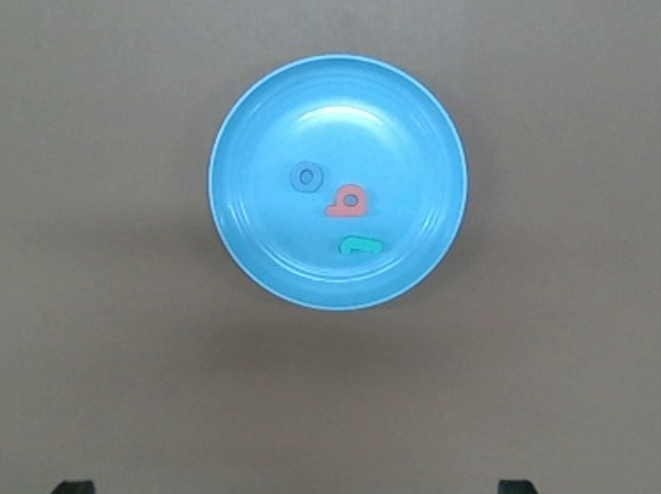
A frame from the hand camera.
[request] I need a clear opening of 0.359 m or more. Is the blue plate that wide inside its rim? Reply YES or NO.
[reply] NO
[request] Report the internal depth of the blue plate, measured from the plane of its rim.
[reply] 0.020 m
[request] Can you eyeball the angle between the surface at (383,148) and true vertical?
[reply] 87°
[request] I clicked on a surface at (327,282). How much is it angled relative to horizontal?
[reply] 34°
